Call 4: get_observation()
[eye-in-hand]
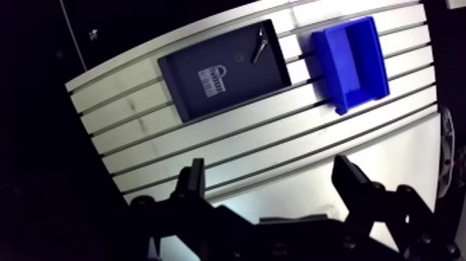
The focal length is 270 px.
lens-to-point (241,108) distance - 50.4 cm
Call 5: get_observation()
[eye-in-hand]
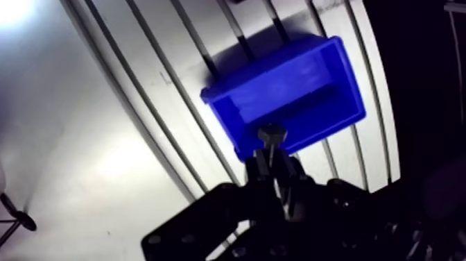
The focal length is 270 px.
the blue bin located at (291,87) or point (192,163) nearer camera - the blue bin located at (291,87)
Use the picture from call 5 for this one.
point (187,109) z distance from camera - 35.7 cm
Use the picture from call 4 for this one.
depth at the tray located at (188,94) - 48.5 cm
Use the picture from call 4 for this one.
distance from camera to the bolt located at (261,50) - 45.0 cm
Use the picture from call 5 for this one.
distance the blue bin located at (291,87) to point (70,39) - 30.5 cm
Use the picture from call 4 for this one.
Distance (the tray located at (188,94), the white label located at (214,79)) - 5.6 cm
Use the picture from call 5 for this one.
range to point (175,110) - 35.8 cm
